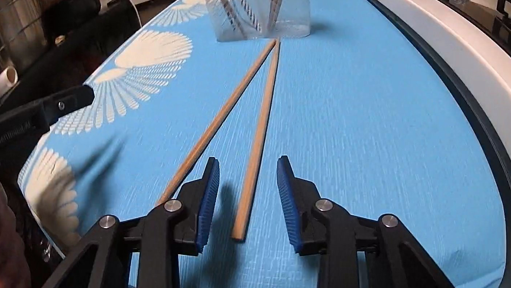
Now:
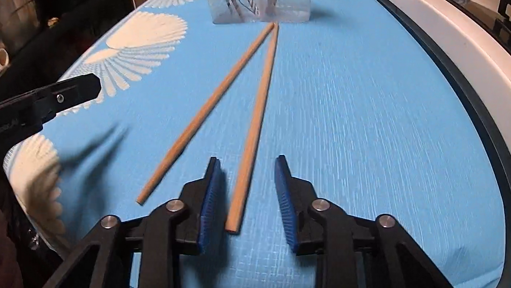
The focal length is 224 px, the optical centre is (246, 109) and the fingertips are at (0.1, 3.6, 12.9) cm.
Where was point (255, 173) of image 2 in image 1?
[259, 185]
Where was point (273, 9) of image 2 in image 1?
[274, 25]
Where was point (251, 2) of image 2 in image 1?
[253, 19]
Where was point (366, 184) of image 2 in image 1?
[363, 193]
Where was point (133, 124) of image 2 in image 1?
[144, 141]
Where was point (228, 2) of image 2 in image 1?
[231, 20]
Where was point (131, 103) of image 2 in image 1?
[141, 121]
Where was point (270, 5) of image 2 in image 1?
[271, 21]
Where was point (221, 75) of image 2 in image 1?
[227, 94]
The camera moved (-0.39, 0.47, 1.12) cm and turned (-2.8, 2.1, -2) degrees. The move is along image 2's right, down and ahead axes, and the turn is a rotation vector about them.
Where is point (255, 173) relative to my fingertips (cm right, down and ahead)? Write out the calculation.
Same point in image 1: (259, 185)
Lens distortion: small
Corrected for the turn = (259, 185) rotated by (2.8, -2.1, 2) degrees = (248, 173)
Shift in x = 248 - 255 = -7 px, too small to triangulate
Depth by eye: about 12.8 cm
Right of the camera = (x - centre x) * depth / focal length = (255 - 246) * 12.8 / 224 = 0.5 cm
Down from the camera = (y - centre y) * depth / focal length = (173 - 109) * 12.8 / 224 = 3.7 cm
Offset = (right, down, depth) - fingertips = (0.5, 3.7, 12.8) - (0.1, 3.6, 12.9) = (0.4, 0.1, -0.1) cm
Between the fingers? yes
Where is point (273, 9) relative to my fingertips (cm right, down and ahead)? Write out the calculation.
Same point in image 1: (274, 25)
Lens distortion: small
Corrected for the turn = (274, 25) rotated by (2.8, -2.1, 2) degrees = (269, 14)
Shift in y = 14 - 9 = 5 px, too small to triangulate
Depth by eye: about 27.5 cm
Right of the camera: about 3.6 cm
Down from the camera: about -13.3 cm
Offset = (right, down, depth) - fingertips = (3.6, -13.3, 27.5) - (0.1, 3.6, 12.9) = (3.5, -16.9, 14.6) cm
Between the fingers? no
